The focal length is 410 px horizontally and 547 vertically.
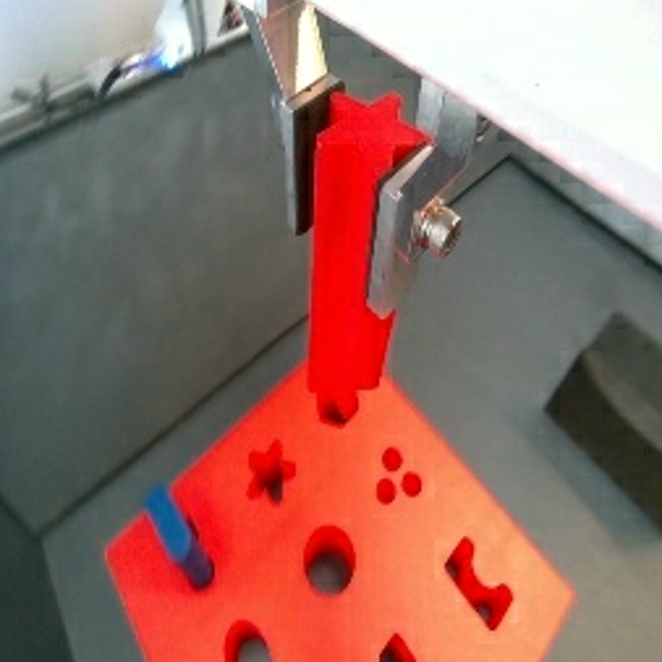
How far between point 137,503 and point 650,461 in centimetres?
42.4

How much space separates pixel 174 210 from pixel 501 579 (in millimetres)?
346

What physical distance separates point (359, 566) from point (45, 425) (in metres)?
0.267

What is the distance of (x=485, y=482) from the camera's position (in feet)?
1.193

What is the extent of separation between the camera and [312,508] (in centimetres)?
30.0

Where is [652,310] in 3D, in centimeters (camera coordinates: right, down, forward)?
(35.6, -1.7, 45.7)

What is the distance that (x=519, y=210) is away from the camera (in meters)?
0.532

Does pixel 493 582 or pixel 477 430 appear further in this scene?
pixel 477 430

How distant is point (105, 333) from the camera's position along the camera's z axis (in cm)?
34.8

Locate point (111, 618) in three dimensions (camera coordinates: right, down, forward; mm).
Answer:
(-169, 166, 307)

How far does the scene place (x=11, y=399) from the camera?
31.8 cm

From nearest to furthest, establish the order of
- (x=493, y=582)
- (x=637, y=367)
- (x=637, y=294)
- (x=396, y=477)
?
(x=493, y=582) < (x=396, y=477) < (x=637, y=367) < (x=637, y=294)

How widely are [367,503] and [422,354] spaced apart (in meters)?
0.161

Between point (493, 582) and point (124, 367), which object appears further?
point (124, 367)

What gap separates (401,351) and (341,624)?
0.710 ft

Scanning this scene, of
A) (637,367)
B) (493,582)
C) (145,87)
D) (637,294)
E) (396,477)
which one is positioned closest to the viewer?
(493,582)

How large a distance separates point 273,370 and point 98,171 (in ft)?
0.672

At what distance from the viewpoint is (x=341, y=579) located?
320 mm

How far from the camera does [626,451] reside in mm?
342

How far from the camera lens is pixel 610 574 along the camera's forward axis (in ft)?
1.082

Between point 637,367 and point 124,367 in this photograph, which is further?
point 637,367

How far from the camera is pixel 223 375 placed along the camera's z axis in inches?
15.76

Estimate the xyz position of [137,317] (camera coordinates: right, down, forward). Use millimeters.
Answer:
(-172, -9, 360)
